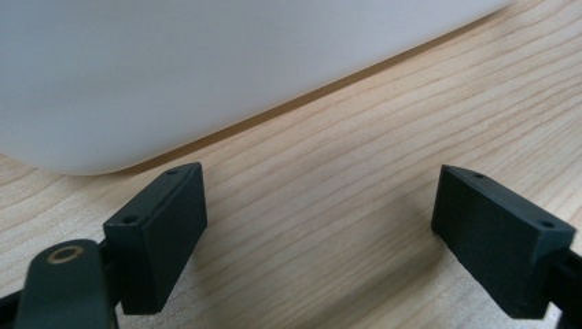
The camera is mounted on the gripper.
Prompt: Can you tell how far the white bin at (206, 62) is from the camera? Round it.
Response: 0.08 metres

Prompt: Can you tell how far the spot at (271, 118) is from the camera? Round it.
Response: 0.13 metres

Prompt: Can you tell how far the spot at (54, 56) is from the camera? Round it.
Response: 0.06 metres

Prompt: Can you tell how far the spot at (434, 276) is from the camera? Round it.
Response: 0.10 metres

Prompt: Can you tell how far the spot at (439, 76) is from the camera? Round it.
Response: 0.14 metres

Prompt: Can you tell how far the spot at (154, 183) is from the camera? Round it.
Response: 0.08 metres

